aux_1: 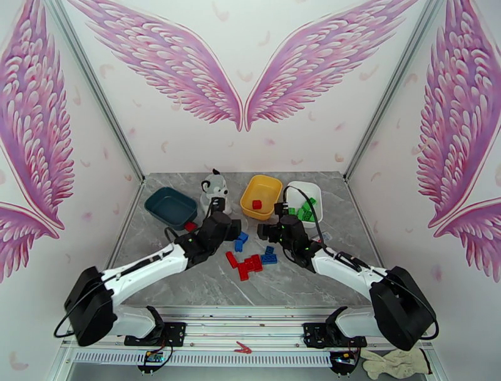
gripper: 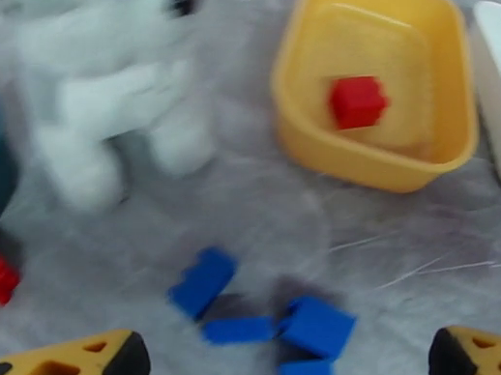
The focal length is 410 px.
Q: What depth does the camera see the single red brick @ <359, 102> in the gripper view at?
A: 33.0 centimeters.
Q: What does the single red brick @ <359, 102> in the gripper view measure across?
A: 4.9 centimeters.
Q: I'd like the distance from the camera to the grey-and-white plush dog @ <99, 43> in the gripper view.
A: 16.5 centimeters.
